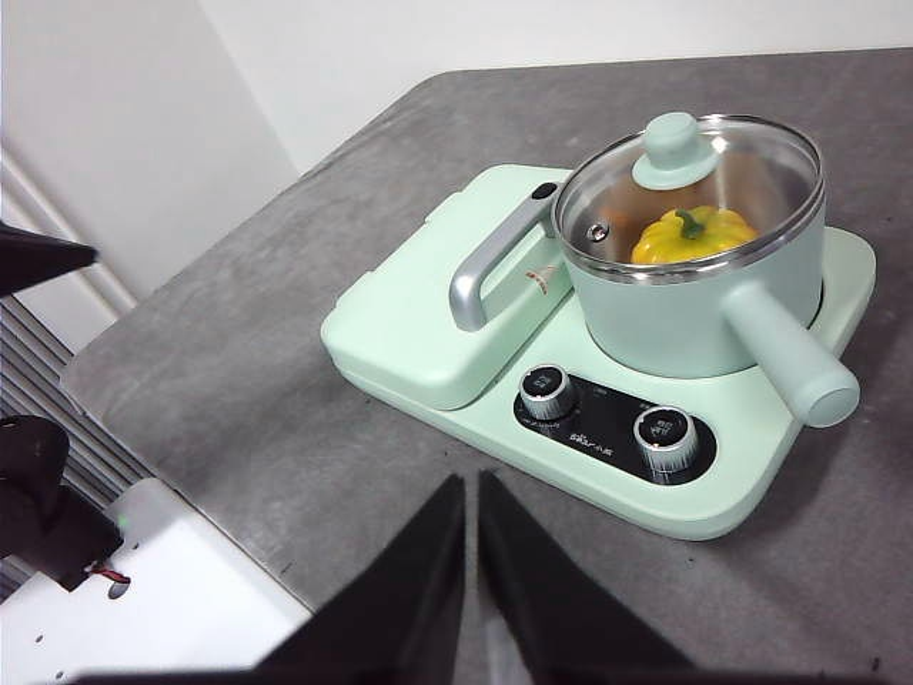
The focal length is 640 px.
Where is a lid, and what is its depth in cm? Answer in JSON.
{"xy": [752, 167], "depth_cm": 39.4}
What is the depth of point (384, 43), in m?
1.133
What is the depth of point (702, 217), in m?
0.393
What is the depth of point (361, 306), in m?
0.521
